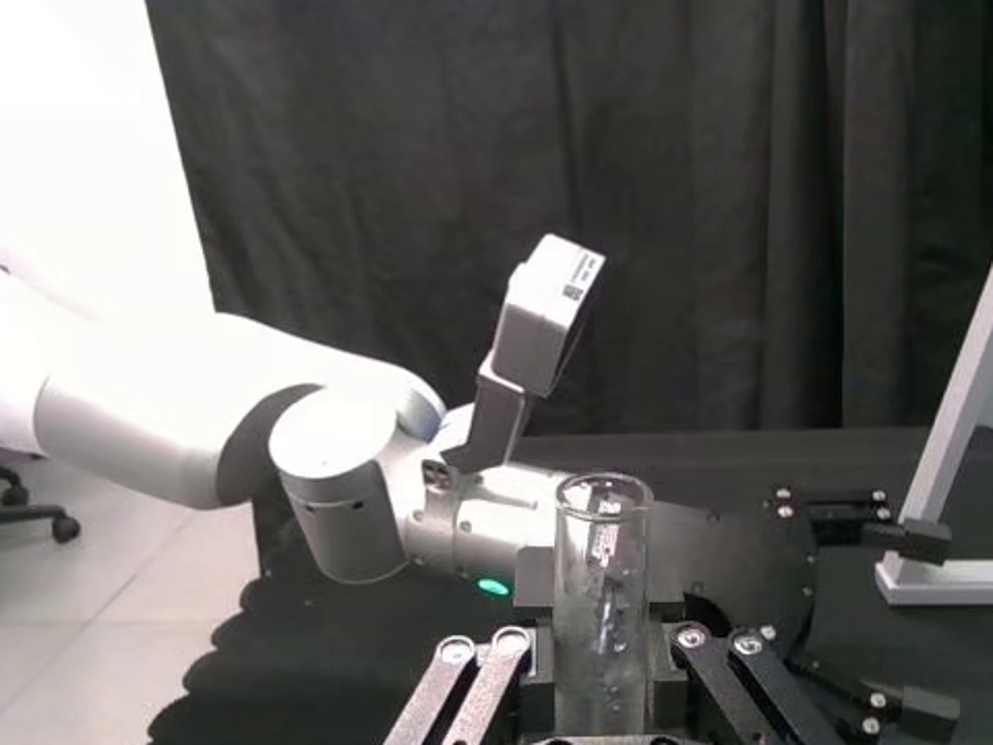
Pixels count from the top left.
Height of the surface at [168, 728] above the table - 0 mm
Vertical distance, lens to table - 318 mm
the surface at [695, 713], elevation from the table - 220 mm
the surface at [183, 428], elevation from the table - 161 mm
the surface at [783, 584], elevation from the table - 118 mm
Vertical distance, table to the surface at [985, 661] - 0 mm
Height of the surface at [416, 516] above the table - 133 mm
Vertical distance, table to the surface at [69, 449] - 149 mm
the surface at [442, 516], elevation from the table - 134 mm
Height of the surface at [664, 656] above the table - 226 mm
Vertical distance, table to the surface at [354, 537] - 117 mm
